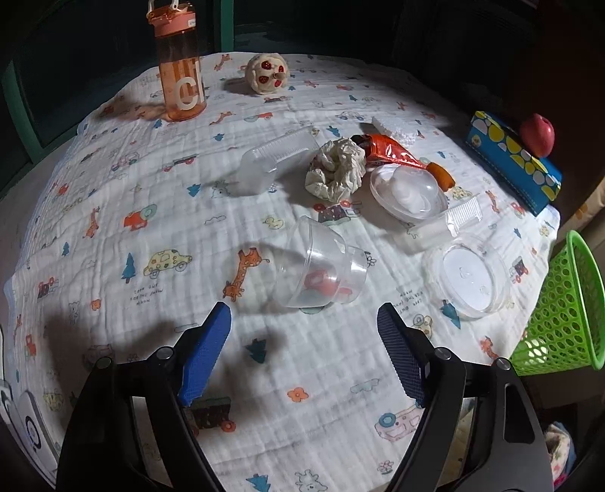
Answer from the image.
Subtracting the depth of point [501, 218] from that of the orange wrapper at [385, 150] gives -5.5 cm.
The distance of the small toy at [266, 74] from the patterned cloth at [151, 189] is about 28.5 cm.
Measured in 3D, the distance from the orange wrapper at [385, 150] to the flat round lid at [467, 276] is 15.5 cm.
